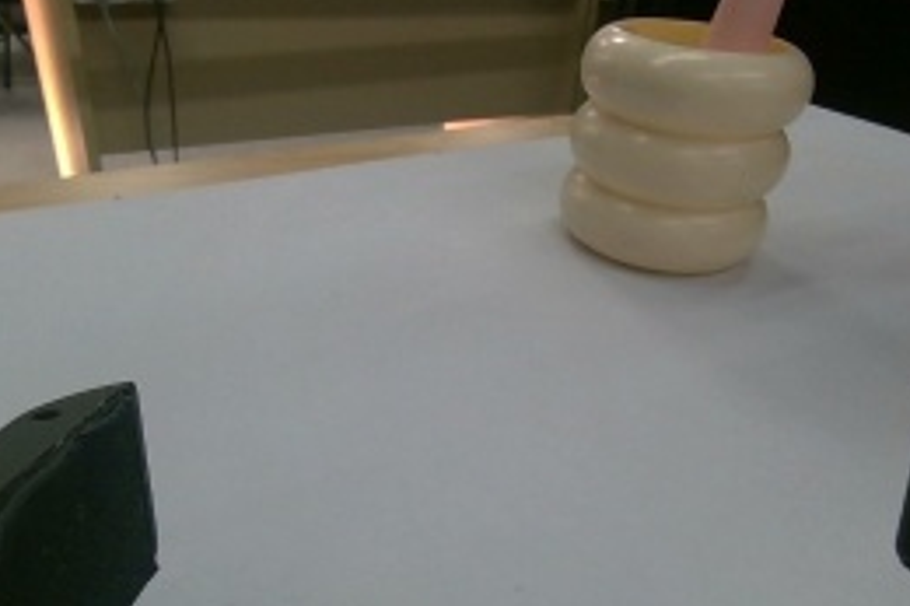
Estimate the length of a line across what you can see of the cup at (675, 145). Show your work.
Real span ≈ 9.9 cm
Edges: (575, 123), (786, 171)
Span in the image = √((786 − 575)² + (171 − 123)²) = 216 px
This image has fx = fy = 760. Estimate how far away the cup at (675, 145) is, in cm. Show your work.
Distance = focal length × real span ÷ span in the image = 760 × 9.9 ÷ 216 = 34.8 cm
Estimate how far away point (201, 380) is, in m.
0.268
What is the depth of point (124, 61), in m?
1.389
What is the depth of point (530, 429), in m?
0.258
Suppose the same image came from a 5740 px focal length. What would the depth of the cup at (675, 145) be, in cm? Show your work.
Distance = focal length × real span ÷ span in the image = 5740 × 9.9 ÷ 216 = 263.1 cm
